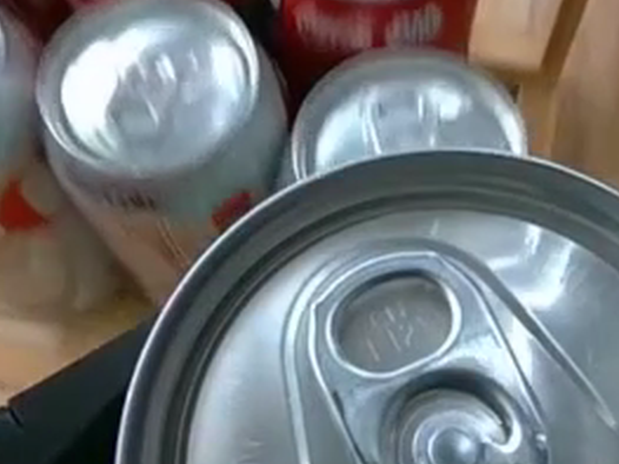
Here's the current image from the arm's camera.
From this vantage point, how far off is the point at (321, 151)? Maybe 17.9 cm.
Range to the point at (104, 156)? That's 18.5 cm.
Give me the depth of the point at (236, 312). I'd estimate 7.9 cm.
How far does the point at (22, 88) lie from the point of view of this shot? It's 20.3 cm away.
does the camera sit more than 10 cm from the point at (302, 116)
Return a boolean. True
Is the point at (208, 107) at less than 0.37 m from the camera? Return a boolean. True
